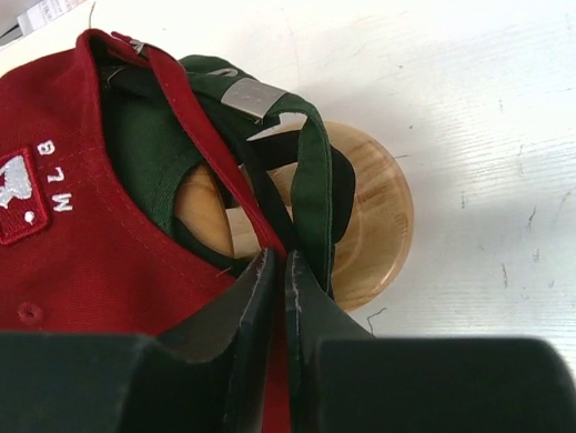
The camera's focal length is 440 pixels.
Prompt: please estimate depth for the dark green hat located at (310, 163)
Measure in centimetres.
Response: roughly 16.2 centimetres

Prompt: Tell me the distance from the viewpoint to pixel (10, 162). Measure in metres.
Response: roughly 0.167 metres

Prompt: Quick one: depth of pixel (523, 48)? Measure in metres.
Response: roughly 0.278 metres

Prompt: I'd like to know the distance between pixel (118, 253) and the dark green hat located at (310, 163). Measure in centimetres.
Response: roughly 7.7 centimetres

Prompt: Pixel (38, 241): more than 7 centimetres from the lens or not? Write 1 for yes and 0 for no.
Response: 1

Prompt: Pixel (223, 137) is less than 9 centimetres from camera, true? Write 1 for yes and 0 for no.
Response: 0

